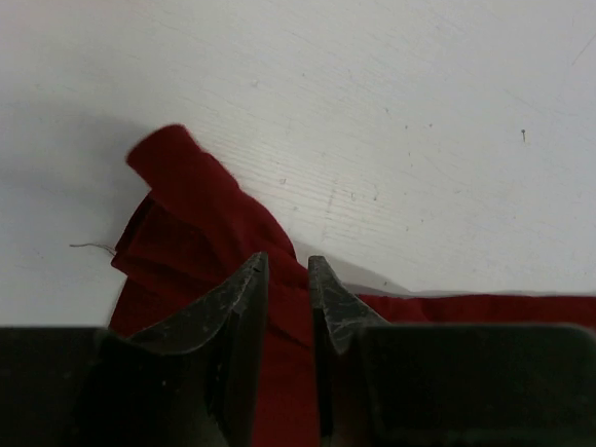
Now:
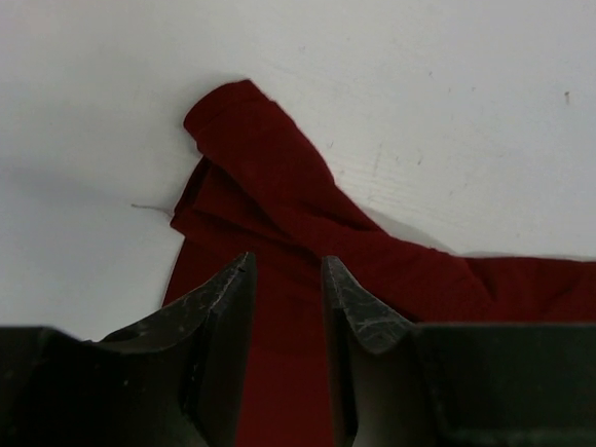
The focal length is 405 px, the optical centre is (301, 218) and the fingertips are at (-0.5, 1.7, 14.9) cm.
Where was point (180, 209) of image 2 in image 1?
[122, 247]
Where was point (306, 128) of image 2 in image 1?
[258, 166]
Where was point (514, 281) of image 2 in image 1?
[468, 318]
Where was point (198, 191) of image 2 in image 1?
[139, 230]
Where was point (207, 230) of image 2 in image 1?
[149, 270]
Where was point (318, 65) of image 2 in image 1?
[271, 100]
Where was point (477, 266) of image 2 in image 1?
[431, 305]
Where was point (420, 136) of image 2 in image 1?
[377, 171]
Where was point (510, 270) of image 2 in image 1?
[465, 307]
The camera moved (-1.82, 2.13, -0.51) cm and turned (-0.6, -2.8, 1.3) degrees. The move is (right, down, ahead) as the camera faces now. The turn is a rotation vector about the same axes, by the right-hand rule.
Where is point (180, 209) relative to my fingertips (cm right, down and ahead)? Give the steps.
In image 1: (122, 247)
Lens distortion: small
Corrected for the turn = (122, 247) rotated by (0.6, 2.8, -1.3) degrees = (146, 246)
Disparity in y = 246 - 209 = 37 px
Pixels from centre = 246 - 218 = 28 px
Depth = (focal length · move down - pixels from centre · move ahead) / disparity = (405 · 2.13 - 28 · (-0.51)) / 37 = (862.65 - (-14.28)) / 37 = 876.93 / 37 = 23.7 cm
Right of the camera = (x - centre x) · depth / focal length = (180 - 301) · 23.7 / 405 = -7.1 cm
Down from the camera = (y - centre y) · depth / focal length = (209 - 218) · 23.7 / 405 = -0.5 cm
From the fingertips = (right, down, depth) - fingertips = (-7.1, -0.5, 23.7) - (-0.5, 1.7, 14.9) = (-6.6, -2.2, 8.8) cm
Between the fingers? no
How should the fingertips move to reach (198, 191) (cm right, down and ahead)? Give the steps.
In image 1: (139, 230)
Lens distortion: small
Corrected for the turn = (139, 230) rotated by (0.6, 2.8, -1.3) degrees = (162, 229)
Disparity in y = 229 - 191 = 38 px
Pixels from centre = 229 - 218 = 11 px
Depth = (focal length · move down - pixels from centre · move ahead) / disparity = (405 · 2.13 - 11 · (-0.51)) / 38 = (862.65 - (-5.61)) / 38 = 868.26 / 38 = 22.8 cm
Right of the camera = (x - centre x) · depth / focal length = (198 - 301) · 22.8 / 405 = -5.8 cm
Down from the camera = (y - centre y) · depth / focal length = (191 - 218) · 22.8 / 405 = -1.5 cm
From the fingertips = (right, down, depth) - fingertips = (-5.8, -1.5, 22.8) - (-0.5, 1.7, 14.9) = (-5.3, -3.2, 7.9) cm
Between the fingers? no
